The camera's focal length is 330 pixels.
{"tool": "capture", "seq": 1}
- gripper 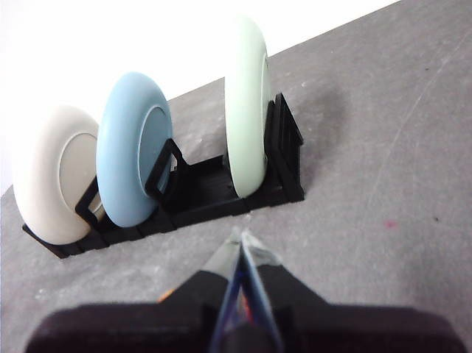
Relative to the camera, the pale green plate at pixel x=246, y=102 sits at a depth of 11.3 in.
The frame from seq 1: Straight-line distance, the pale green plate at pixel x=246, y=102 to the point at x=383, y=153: 7.1 in.
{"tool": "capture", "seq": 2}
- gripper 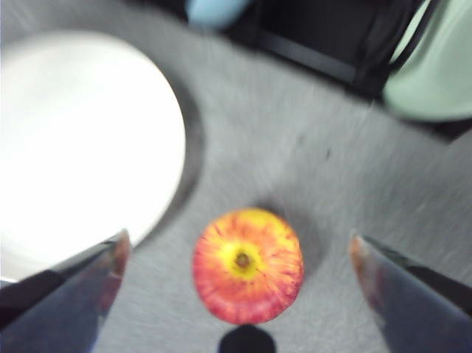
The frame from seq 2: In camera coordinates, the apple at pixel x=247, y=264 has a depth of 7.5 in.
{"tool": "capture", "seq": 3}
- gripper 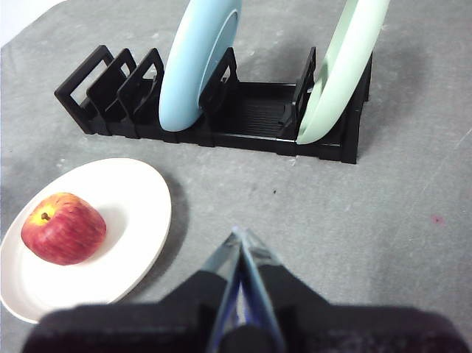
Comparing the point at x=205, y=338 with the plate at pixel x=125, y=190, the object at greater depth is the plate at pixel x=125, y=190.
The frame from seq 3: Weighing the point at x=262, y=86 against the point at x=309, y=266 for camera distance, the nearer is the point at x=309, y=266.
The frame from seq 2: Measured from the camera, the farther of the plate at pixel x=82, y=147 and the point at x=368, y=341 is the plate at pixel x=82, y=147.
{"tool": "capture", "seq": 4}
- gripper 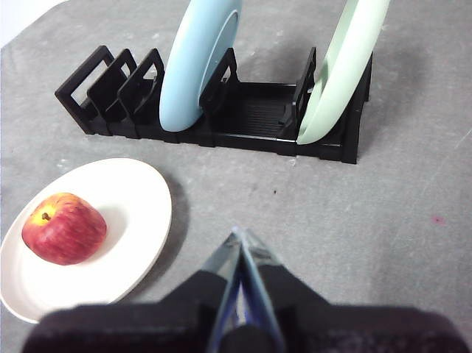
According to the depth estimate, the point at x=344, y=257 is 12.2 in from the camera.
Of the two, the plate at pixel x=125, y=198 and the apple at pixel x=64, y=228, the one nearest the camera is the apple.
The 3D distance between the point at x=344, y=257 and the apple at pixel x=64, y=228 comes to 10.6 in.
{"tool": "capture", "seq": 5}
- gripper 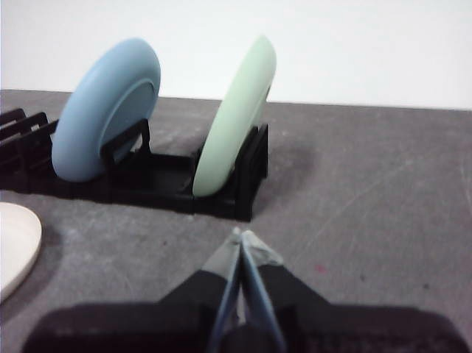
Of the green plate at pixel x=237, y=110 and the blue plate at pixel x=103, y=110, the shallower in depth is the green plate.
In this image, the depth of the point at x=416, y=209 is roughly 15.4 in.
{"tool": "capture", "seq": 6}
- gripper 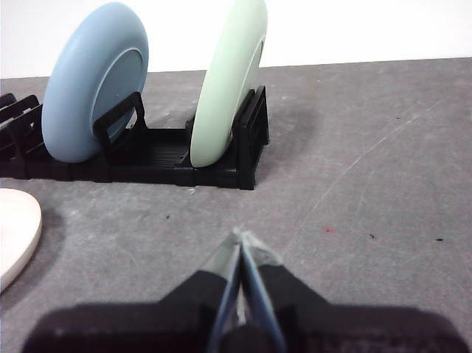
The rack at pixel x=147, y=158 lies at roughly 17.4 in from the camera.
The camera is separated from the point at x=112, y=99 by 15.5 in.
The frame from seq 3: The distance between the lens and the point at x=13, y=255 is 14.7 in.
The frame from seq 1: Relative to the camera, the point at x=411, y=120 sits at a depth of 15.3 in.
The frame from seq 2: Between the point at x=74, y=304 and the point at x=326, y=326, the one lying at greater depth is the point at x=326, y=326.
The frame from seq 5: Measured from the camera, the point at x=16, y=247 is 13.0 in away.
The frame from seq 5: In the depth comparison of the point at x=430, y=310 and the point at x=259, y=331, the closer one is the point at x=259, y=331.
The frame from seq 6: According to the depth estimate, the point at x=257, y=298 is 3.6 in from the camera.
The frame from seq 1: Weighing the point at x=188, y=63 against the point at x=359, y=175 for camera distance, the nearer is the point at x=359, y=175.
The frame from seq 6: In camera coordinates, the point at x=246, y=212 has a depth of 13.3 in.
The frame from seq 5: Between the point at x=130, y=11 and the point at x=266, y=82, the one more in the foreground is the point at x=266, y=82.
